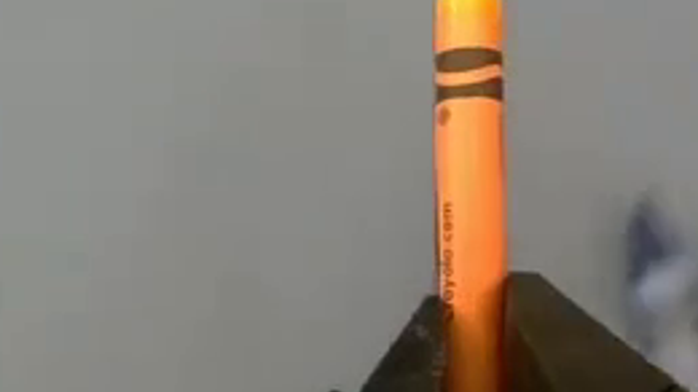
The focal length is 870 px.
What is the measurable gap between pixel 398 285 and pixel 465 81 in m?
0.049

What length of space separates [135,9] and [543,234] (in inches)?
3.33

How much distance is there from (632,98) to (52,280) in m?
0.105

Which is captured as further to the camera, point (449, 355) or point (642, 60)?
point (642, 60)

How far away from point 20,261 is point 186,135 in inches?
1.40

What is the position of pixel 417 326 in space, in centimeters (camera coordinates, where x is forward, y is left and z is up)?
(8.9, -0.7, -1.3)

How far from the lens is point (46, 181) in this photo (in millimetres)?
153

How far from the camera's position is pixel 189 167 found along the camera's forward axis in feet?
0.501

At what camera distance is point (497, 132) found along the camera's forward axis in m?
0.107

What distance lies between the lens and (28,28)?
0.161m

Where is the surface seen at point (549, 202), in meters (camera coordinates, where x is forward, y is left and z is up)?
(0.148, -0.034, -0.001)

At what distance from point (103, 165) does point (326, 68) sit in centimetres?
4.3

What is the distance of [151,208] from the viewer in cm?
15.1

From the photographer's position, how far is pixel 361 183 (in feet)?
0.494

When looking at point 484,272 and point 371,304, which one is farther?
point 371,304

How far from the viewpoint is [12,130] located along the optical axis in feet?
0.512

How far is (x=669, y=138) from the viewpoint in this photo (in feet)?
0.493

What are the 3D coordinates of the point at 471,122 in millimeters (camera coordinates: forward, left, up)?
(106, -15, 9)

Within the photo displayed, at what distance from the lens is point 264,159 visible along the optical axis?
152 mm

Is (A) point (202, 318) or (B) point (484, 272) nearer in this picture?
(B) point (484, 272)
